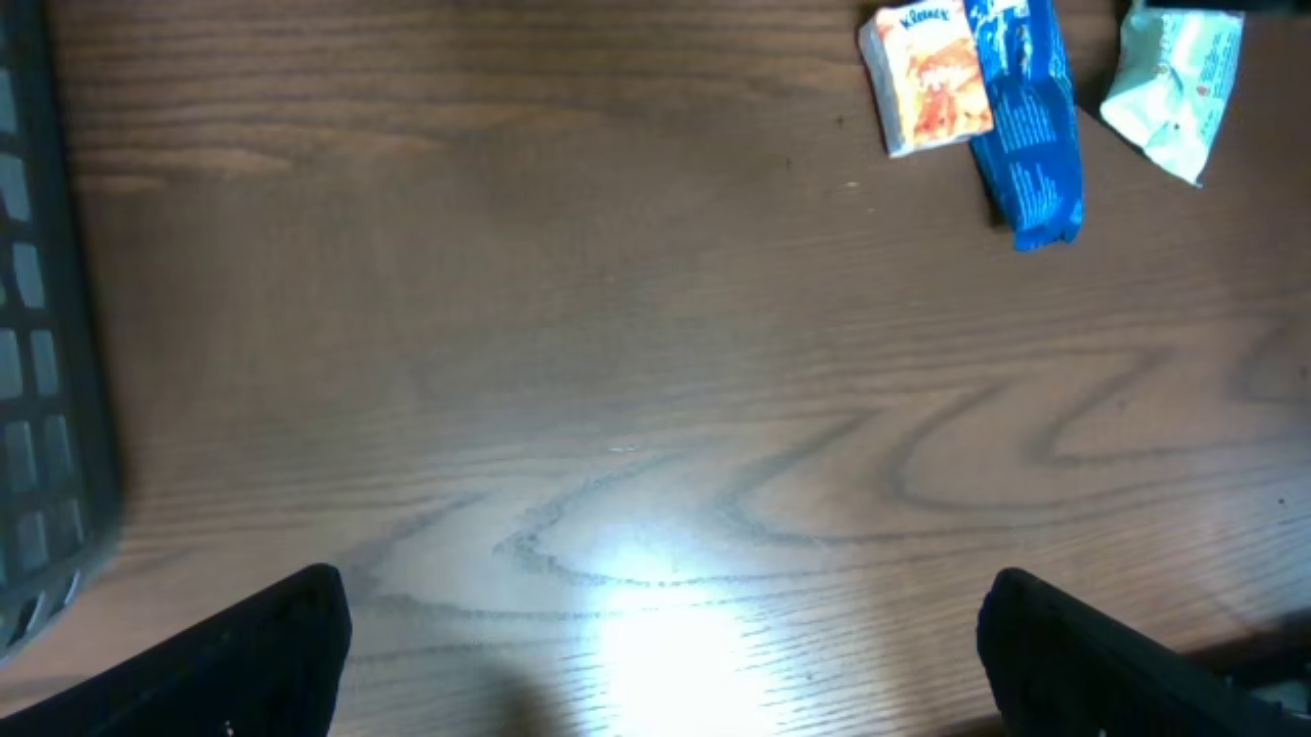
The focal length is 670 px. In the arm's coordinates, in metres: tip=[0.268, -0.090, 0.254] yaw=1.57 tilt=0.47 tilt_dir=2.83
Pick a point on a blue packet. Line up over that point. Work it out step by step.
Blue packet: pixel (1027, 154)
Where the gripper would land: (583, 425)
Gap right in the image ≈ 0.241 m
Gap up in the image ≈ 0.151 m
Image right, in the arm's axes = (cos(yaw), sin(yaw)) = (cos(1.57), sin(1.57)) = (0.001, 1.000)
Image up, in the arm's axes = (-sin(yaw), cos(yaw)) = (-1.000, 0.001)
Move = gap right × image right + gap up × image up = 0.241 × (0.001, 1.000) + 0.151 × (-1.000, 0.001) = (-0.151, 0.241) m
Goal = tip + move = (0.268, -0.090) + (-0.151, 0.241) = (0.117, 0.151) m
Distance to move = √((-0.151)² + 0.241²) = 0.284 m
Lined up before the move (within 0.02 m)? 0.284 ≥ 0.02, so no
